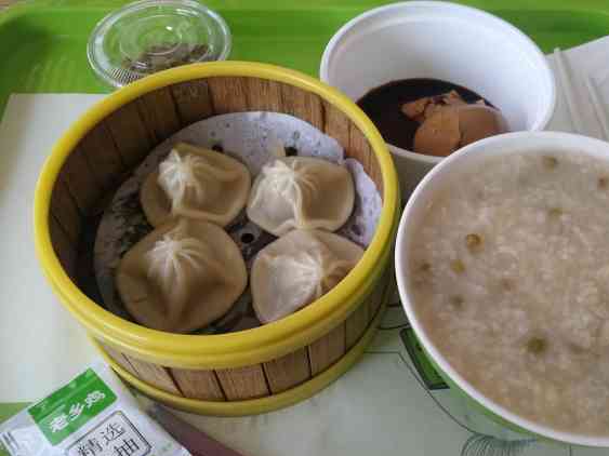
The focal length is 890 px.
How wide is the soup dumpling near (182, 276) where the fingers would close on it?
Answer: approximately 6.0 cm
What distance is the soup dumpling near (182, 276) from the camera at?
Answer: approximately 41.3 cm
